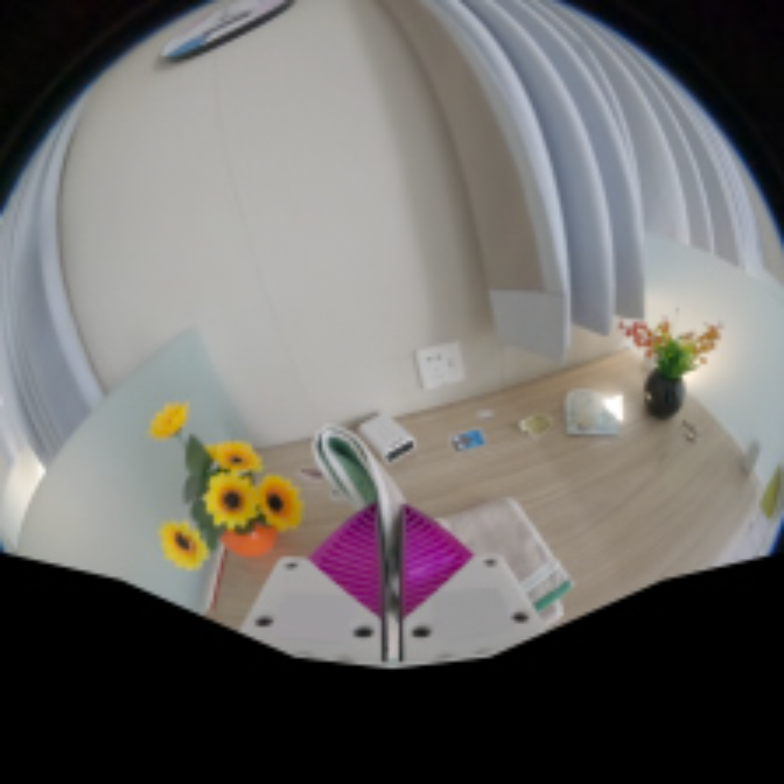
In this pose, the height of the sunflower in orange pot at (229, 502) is 268 millimeters.
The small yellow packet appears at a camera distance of 526 millimeters.
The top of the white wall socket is 128 millimeters above the table.
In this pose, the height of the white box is 29 millimeters.
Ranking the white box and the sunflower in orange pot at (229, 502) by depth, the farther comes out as the white box.
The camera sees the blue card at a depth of 542 millimeters.
